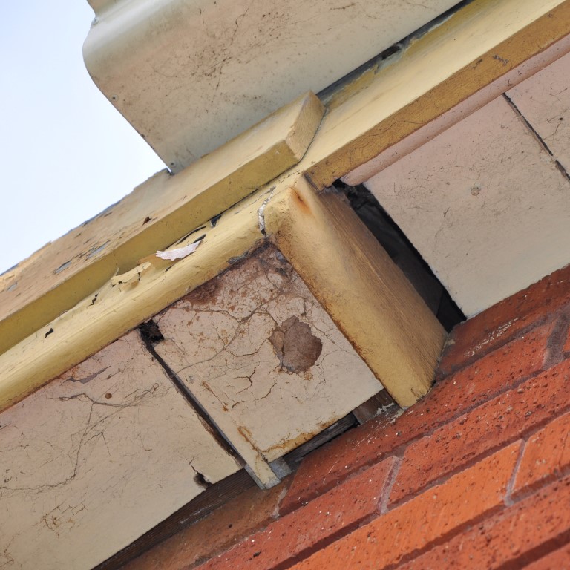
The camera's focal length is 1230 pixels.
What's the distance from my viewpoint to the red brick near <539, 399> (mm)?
740 mm

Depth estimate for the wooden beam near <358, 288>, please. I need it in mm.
812 mm

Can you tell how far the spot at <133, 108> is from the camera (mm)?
1070 mm

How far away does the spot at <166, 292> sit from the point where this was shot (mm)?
801 mm

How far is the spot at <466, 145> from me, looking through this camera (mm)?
844 mm

